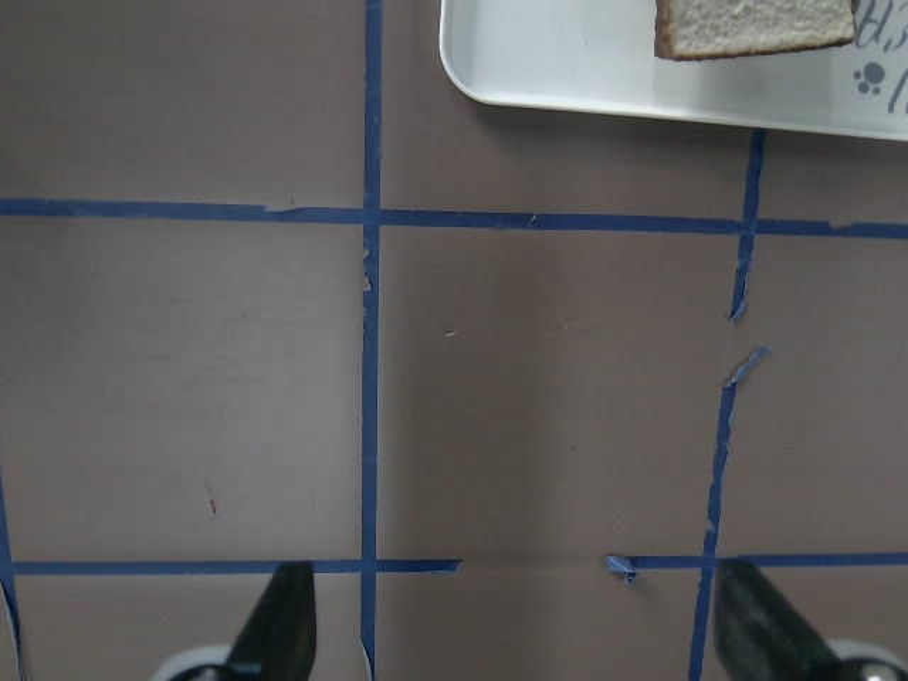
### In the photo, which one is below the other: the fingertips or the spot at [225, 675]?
the spot at [225, 675]

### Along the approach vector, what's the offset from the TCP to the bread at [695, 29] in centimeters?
approximately 22.7 cm

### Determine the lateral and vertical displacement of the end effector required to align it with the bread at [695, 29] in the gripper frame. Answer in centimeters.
right by 12.0 cm and up by 21.0 cm

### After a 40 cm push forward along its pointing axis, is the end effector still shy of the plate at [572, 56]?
no

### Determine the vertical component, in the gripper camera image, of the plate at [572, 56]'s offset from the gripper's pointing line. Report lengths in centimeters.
up by 21.5 cm

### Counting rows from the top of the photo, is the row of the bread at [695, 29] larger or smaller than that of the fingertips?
smaller

